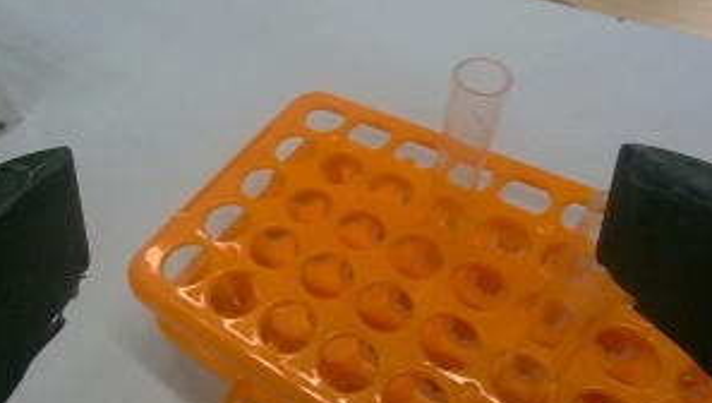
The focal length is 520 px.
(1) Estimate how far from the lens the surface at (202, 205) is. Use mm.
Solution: 199
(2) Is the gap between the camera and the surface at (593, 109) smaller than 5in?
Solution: nope
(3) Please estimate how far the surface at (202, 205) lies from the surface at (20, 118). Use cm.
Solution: 19.2
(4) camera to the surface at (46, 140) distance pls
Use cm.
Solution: 29.5
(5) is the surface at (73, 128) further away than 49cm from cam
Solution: nope
